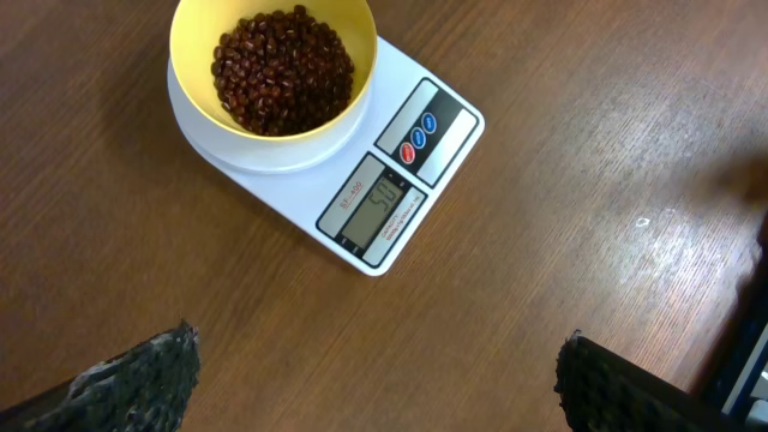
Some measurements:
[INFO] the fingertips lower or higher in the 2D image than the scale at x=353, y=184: lower
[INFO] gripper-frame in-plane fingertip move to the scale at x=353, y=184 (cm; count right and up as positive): [-2.2, -3.1]
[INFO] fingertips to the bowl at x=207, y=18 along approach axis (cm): 20.1
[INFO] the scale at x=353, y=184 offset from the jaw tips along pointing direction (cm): 19.3
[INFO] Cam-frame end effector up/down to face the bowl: up
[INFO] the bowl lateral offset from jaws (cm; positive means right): -11.1
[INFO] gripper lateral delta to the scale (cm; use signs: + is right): -2.2
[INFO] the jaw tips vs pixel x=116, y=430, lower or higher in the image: higher
